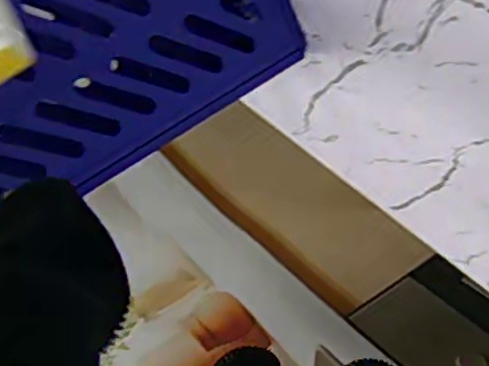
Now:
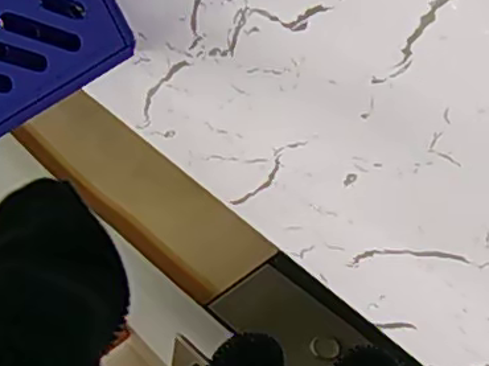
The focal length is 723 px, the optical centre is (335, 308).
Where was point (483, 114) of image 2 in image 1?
out of view
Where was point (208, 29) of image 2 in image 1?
[395, 24]
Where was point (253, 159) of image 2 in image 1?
[426, 160]
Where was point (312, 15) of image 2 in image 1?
out of view
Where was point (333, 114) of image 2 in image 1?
out of view
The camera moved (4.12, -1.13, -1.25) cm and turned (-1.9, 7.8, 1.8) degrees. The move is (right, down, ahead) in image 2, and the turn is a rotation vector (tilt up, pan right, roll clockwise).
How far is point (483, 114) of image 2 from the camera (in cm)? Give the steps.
Same point in image 1: out of view, so can't triangulate
Depth by eye ≈ 24.8 cm
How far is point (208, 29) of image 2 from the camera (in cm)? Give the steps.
Same point in image 1: (395, 24)
Lens distortion: small
Corrected for the turn = (395, 24) rotated by (1.9, -7.8, -1.8) degrees = (287, -4)
Disparity in x = 287 - 208 = 79 px
Pixels from centre = 287 - 335 = -48 px
Depth = (focal length × move right - pixels from centre × move ahead) / disparity = (723 × 4.12 - (-48) × (-1.25)) / 79 = (2978.76 - 60) / 79 = 2918.76 / 79 = 36.9 cm
